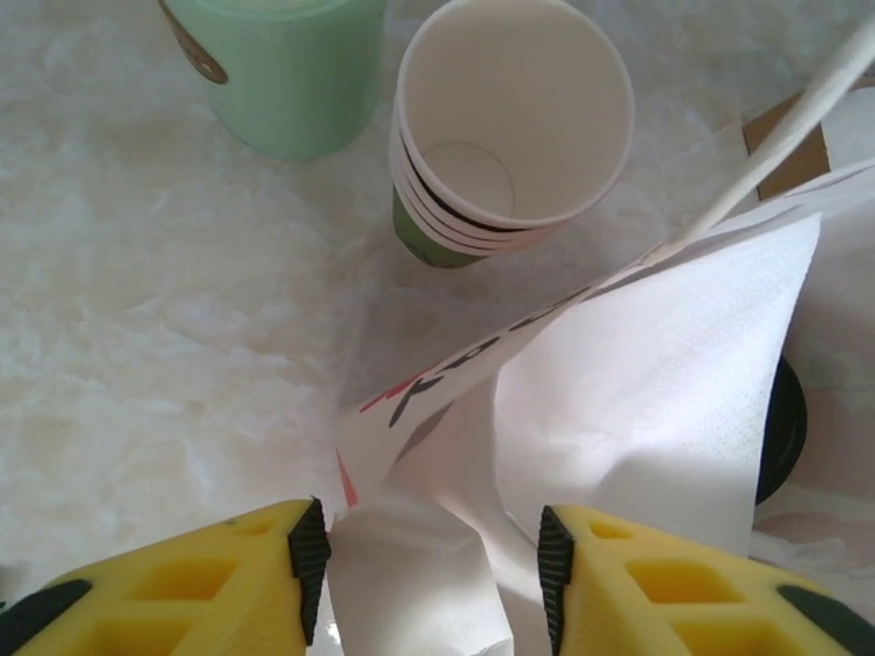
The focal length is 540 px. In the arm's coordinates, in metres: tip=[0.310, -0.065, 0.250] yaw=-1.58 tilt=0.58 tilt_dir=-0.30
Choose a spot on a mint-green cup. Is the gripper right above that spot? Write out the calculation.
Mint-green cup: pixel (290, 69)
Spot straight below the gripper: (358, 427)
Offset right in the picture: about -0.039 m
Offset up in the picture: about 0.164 m
Picture right, in the arm's axes = (cos(yaw), sin(yaw)) = (cos(-1.58), sin(-1.58)) = (-0.009, -1.000)
Picture up, in the arm's axes = (-sin(yaw), cos(yaw)) = (1.000, -0.009)
Move = offset right * picture right + offset up * picture up = -0.039 * (-0.009, -1.000) + 0.164 * (1.000, -0.009) = (0.164, 0.038) m
New position = tip + move = (0.310, -0.065) + (0.164, 0.038) = (0.474, -0.027) m
Length of the move = sqrt(0.164^2 + 0.038^2) = 0.168 m
Lined up (within 0.02 m)? 0.168 >= 0.02, so no
